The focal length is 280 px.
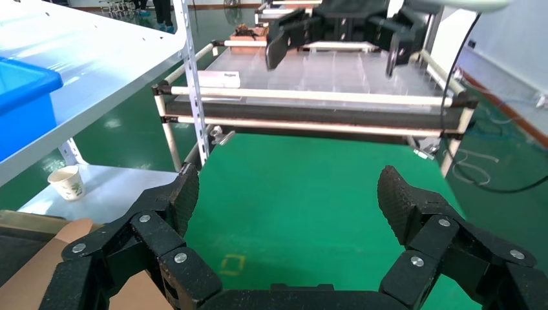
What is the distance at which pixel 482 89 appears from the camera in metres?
2.98

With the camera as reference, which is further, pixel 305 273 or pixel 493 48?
pixel 493 48

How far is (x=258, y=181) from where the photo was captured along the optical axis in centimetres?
63.7

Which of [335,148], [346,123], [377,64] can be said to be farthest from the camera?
[377,64]

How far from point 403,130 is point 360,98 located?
0.18m

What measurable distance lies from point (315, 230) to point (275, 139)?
1.058 feet

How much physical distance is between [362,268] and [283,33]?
387 millimetres

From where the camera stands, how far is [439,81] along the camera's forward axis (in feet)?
3.52

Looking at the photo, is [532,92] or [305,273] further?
[532,92]

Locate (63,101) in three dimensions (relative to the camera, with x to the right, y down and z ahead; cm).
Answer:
(-27.8, -7.5, 36.6)

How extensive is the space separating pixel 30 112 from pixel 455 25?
1.67m

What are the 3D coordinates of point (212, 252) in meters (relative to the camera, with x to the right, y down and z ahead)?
(-0.107, 0.163, 0.488)

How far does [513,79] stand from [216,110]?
290.3cm

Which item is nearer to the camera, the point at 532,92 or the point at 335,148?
the point at 335,148

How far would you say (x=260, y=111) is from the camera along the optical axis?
98.5cm

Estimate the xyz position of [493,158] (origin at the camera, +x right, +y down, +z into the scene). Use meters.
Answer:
(1.670, 0.001, 2.127)

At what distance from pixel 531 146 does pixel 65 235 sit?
9.873 ft

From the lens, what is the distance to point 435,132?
923 mm

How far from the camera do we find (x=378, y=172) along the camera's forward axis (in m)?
0.67

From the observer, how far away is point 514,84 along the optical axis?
99.84 inches

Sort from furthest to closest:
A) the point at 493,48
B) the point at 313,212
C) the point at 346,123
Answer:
the point at 493,48 → the point at 346,123 → the point at 313,212

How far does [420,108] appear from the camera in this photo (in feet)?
3.14

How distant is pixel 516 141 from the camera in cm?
231.7
